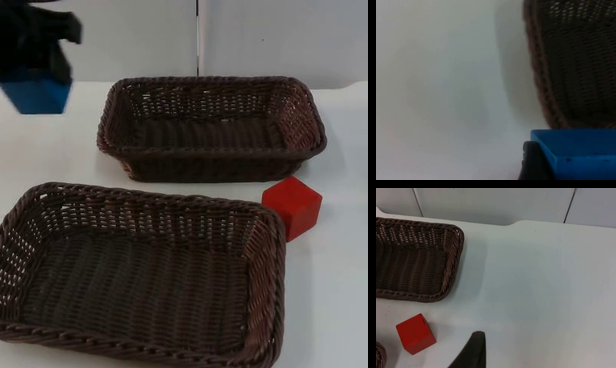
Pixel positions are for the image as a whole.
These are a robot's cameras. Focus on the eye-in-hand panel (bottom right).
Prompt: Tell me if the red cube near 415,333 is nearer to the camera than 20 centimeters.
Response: No

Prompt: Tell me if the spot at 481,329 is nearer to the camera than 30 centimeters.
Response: No

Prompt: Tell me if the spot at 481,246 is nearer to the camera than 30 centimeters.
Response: No

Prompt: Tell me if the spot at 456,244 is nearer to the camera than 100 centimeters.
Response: Yes

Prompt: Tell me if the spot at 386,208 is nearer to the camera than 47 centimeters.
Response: No

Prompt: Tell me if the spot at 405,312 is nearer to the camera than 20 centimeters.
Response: No

